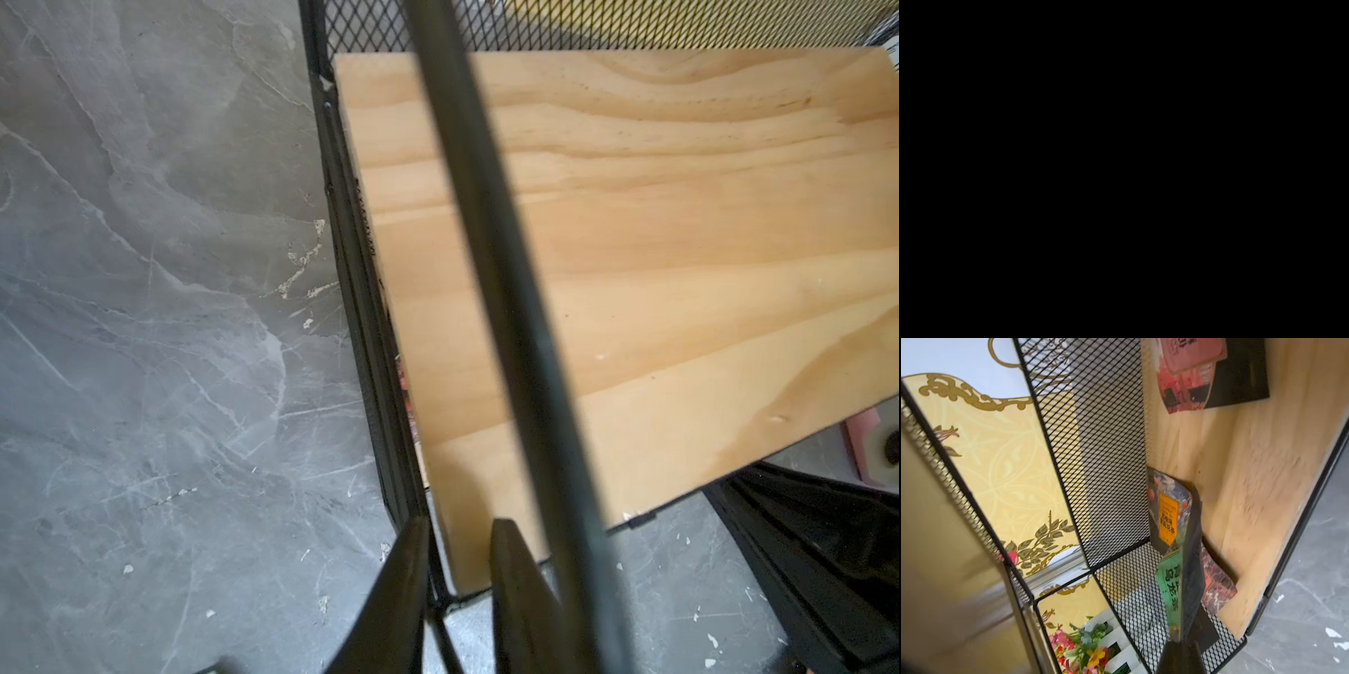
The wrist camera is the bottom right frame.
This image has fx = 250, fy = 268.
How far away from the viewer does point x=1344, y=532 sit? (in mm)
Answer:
116 mm
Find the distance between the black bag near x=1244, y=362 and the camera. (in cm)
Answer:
12.0 cm
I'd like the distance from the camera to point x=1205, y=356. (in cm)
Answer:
13.8 cm
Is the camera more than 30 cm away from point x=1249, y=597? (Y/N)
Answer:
N
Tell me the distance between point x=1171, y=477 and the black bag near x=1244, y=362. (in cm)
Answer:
11.4 cm
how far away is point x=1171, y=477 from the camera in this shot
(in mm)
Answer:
223 mm
